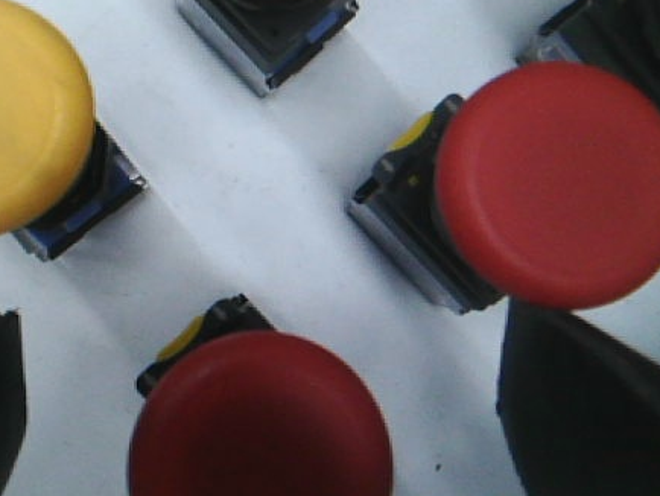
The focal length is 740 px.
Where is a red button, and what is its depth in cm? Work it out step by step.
Position in the image: (262, 460)
Edges: (130, 451), (391, 451)
Span in pixels = 391 - 130 = 261 px
True span ≈ 3.8 cm
Depth = focal length · true span / span in pixels = 740 · 3.8 / 261 = 10.8 cm
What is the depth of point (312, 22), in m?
0.15
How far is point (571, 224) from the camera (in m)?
0.11
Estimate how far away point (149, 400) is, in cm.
11.1
